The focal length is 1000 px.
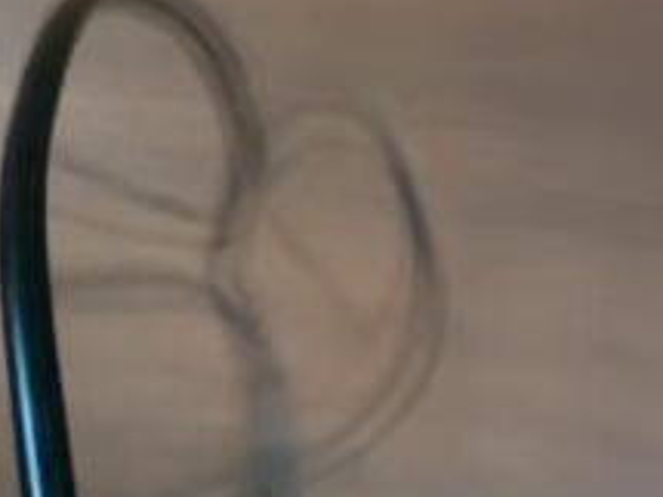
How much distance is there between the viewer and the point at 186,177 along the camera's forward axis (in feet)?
1.454

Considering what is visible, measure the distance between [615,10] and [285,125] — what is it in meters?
0.148

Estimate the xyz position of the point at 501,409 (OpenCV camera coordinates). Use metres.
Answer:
(0.066, 0.066, 0.443)

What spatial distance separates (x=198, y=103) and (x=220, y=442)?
149 mm

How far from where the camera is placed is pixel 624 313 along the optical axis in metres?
0.454

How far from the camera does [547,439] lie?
0.443 m

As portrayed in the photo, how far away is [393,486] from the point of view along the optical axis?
1.420 ft

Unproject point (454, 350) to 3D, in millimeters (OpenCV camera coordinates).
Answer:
(48, 42, 444)

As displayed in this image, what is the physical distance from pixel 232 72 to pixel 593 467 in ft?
0.728

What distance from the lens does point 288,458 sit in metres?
0.430

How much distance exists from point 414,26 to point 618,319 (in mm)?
150

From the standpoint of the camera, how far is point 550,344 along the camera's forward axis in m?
0.449

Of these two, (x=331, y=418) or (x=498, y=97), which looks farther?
(x=498, y=97)

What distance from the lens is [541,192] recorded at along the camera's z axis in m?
0.459

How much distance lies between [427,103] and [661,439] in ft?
0.544

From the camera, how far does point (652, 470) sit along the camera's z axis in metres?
0.446

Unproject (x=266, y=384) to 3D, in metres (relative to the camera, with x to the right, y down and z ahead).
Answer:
(-0.029, 0.058, 0.433)

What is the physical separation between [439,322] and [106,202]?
0.151m

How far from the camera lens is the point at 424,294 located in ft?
1.466
